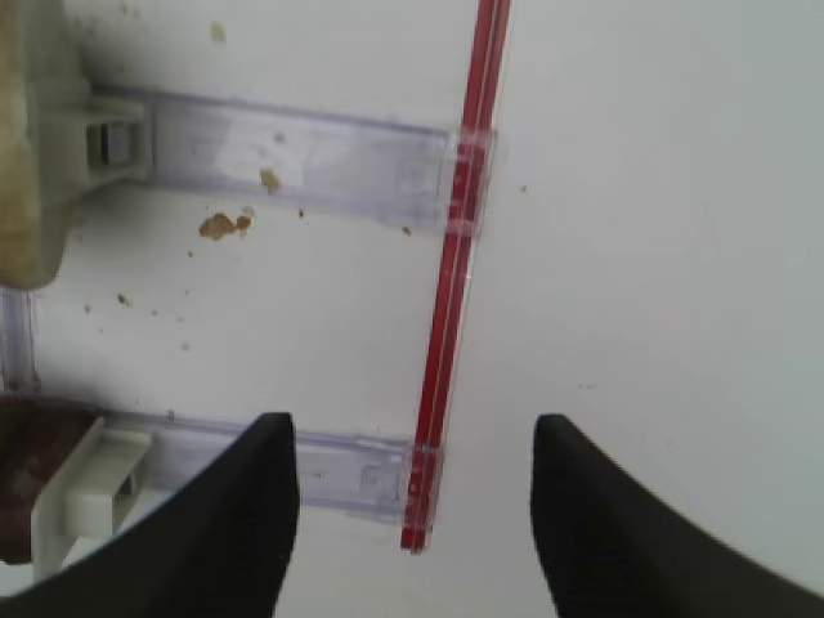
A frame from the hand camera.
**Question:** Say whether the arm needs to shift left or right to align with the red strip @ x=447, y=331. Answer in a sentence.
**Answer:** To bring the tool in line with the red strip @ x=447, y=331, nudge it right.

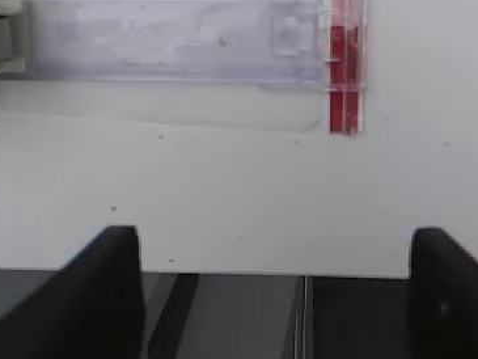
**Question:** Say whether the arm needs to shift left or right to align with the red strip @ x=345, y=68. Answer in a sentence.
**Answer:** To bring the tool in line with the red strip @ x=345, y=68, nudge it right.

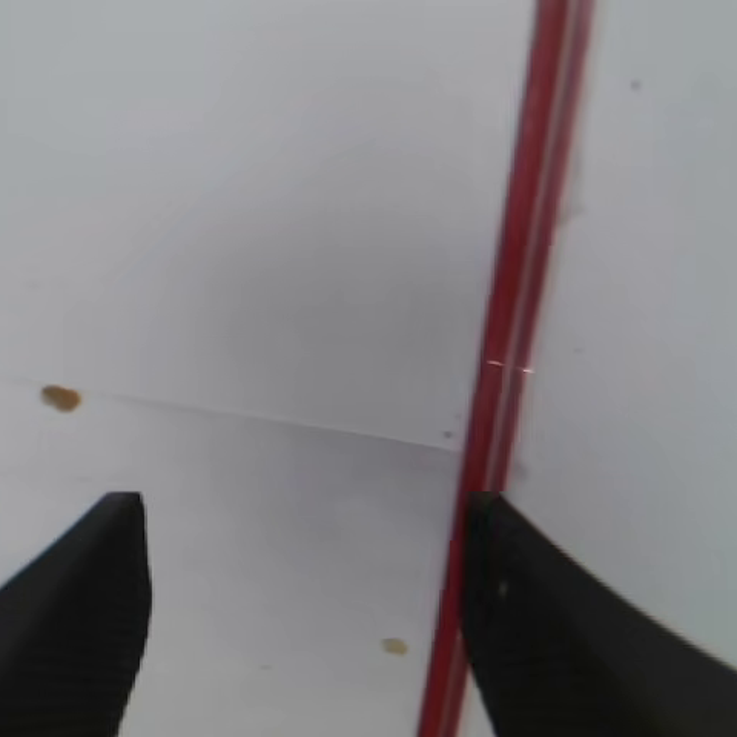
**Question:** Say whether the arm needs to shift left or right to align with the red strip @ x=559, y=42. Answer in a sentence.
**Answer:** To bring the tool in line with the red strip @ x=559, y=42, nudge it right.

